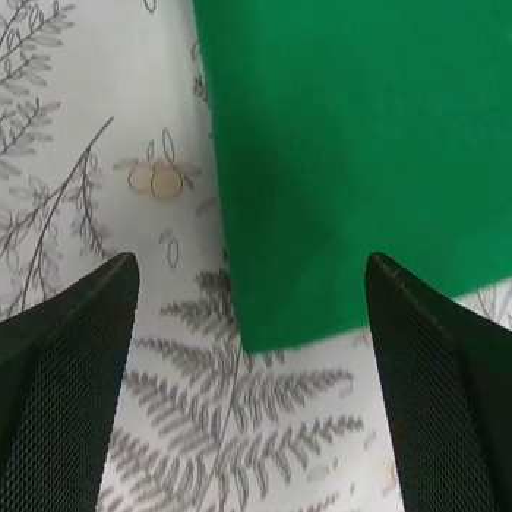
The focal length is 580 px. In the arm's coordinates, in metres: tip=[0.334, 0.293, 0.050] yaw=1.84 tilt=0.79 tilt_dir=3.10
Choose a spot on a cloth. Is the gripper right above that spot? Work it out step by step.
Cloth: pixel (461, 28)
Spot straight below the gripper: (221, 242)
Gap right in the picture ≈ 0.079 m
Gap up in the picture ≈ 0.067 m
Picture right, in the arm's axes = (cos(yaw), sin(yaw)) = (cos(1.84), sin(1.84)) = (-0.266, 0.964)
Picture up, in the arm's axes = (-sin(yaw), cos(yaw)) = (-0.964, -0.266)
Move = gap right × picture right + gap up × picture up = 0.079 × (-0.266, 0.964) + 0.067 × (-0.964, -0.266) = (-0.086, 0.058) m
Goal = tip + move = (0.334, 0.293) + (-0.086, 0.058) = (0.248, 0.351) m
Length of the move = √((-0.086)² + 0.058²) = 0.104 m
Lined up (within 0.02 m)? 0.104 ≥ 0.02, so no
